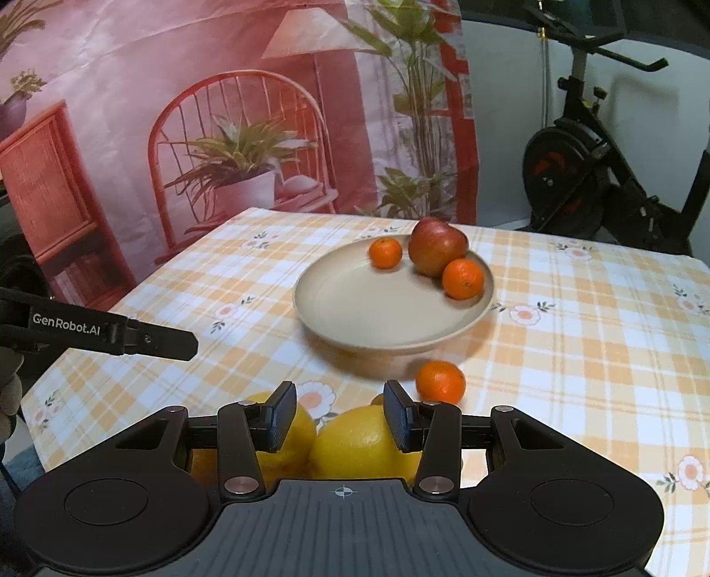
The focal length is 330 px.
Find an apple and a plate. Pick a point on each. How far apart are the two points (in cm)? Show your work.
Apple: pixel (437, 243), depth ≈ 30.9 cm
Plate: pixel (358, 307), depth ≈ 33.0 cm
Gap in the image plane ≈ 9.8 cm
Depth gap = 33.0 − 30.9 = 2.1 cm
Total distance = √(gap in the image plane² + depth gap²) = √(9.8² + 2.1²) = 10.0 cm
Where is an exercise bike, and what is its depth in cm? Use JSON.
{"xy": [570, 159], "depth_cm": 91.3}
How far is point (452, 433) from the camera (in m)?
0.077
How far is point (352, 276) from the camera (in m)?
0.374
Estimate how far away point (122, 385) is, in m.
0.298
